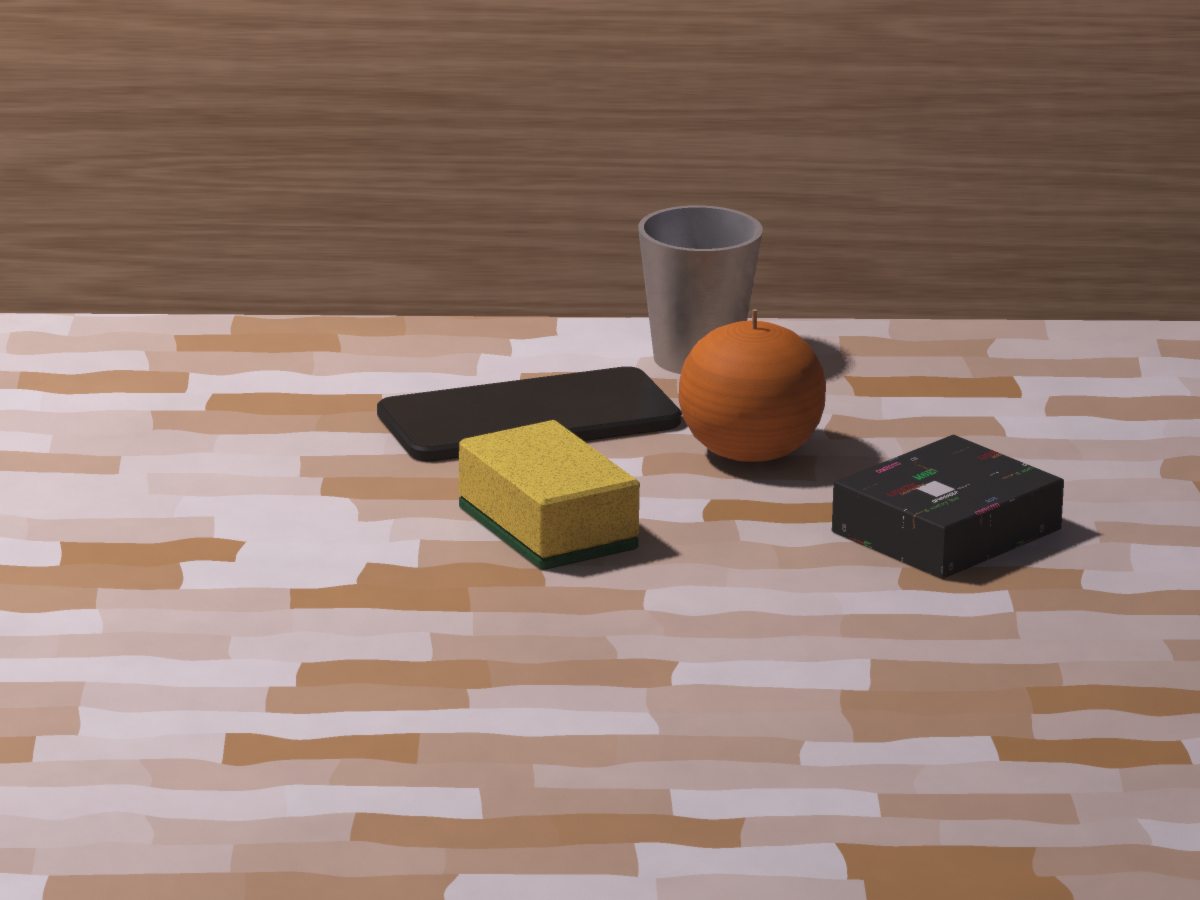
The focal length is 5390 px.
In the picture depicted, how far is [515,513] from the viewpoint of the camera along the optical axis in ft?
8.727

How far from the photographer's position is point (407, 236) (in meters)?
3.254

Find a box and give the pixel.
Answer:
(947, 506)

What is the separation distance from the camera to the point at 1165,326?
2950 millimetres

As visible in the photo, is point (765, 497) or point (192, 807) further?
point (765, 497)

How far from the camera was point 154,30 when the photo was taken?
3197 mm

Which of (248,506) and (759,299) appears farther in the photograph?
(759,299)

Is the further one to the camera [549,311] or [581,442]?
[549,311]

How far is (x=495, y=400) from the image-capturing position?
2820mm

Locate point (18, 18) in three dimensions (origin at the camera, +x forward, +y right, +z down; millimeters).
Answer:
(3192, -345, -256)

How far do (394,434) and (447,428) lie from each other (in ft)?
0.093

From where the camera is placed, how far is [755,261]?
2863 mm

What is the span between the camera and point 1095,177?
10.661 feet

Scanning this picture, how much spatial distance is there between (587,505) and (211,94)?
2.151 feet

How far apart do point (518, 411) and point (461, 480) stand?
11.1cm

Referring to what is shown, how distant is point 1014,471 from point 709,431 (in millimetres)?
161

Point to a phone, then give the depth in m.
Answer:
(526, 404), 2.816 m

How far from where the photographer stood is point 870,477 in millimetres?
2688

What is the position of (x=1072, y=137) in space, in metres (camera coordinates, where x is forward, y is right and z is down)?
(3.239, 0.284, -0.188)
